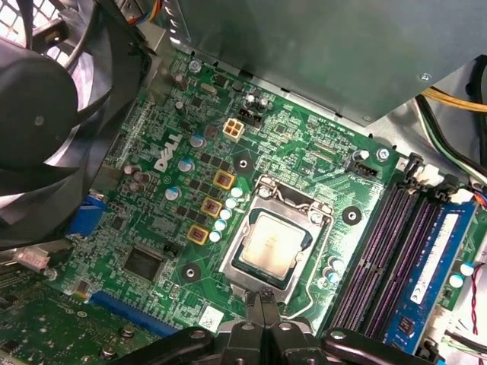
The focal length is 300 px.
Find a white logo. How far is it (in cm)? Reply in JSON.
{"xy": [161, 165], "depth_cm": 19.1}
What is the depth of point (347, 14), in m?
0.113
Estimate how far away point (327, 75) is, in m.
0.161
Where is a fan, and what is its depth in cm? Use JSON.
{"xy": [65, 112], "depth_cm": 10.3}
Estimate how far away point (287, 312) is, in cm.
18.5
